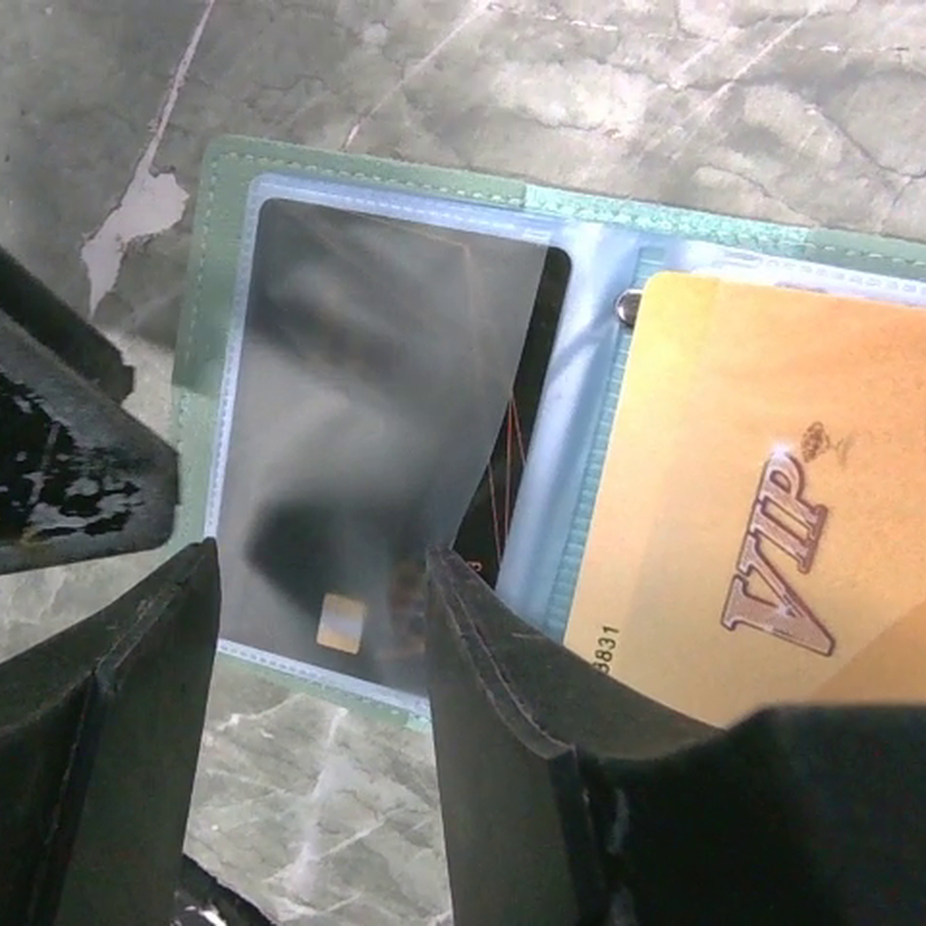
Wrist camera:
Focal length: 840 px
Operator: After a pan to centre the card holder at x=620, y=240 that goes twice as far as needed, on which side of centre does the card holder at x=620, y=240 end up, left or right?
Robot: Left
Operator: On which side of the gold card at x=836, y=429, right or left as the camera sees it, should a brace go so it doesn't tip when the gripper pushes it sideways?
Robot: Right
